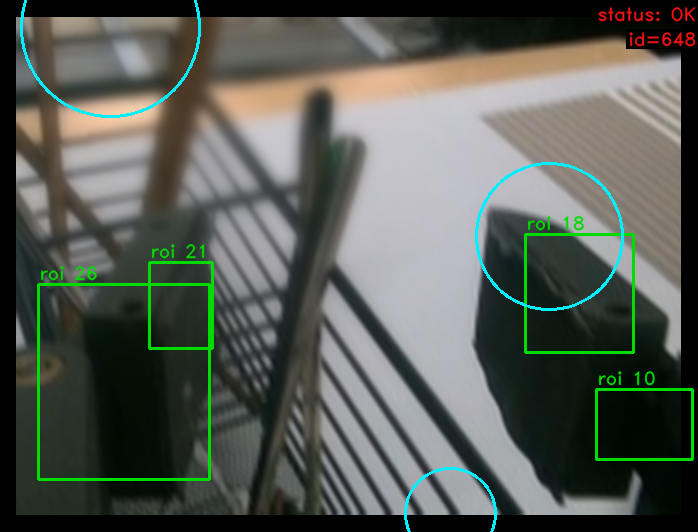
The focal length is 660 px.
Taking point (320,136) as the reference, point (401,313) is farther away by 186 mm.
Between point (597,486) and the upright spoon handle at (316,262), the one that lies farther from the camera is the upright spoon handle at (316,262).
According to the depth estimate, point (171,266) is 87 mm from the camera.
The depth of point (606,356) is 79 mm.
